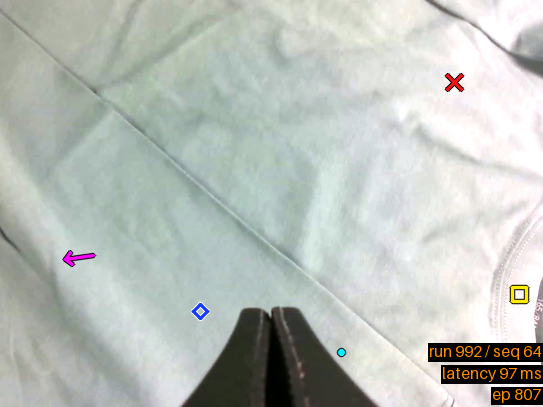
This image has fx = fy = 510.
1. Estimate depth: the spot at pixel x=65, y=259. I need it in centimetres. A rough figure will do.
about 27 centimetres
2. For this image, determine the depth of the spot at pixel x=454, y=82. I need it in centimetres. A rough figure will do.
about 33 centimetres
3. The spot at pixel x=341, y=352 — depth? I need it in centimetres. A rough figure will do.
about 29 centimetres
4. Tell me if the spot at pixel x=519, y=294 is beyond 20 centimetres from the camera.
yes
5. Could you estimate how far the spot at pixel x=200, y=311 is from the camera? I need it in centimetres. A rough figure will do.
about 28 centimetres
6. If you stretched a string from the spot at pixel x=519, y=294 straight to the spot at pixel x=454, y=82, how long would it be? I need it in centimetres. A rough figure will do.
about 14 centimetres
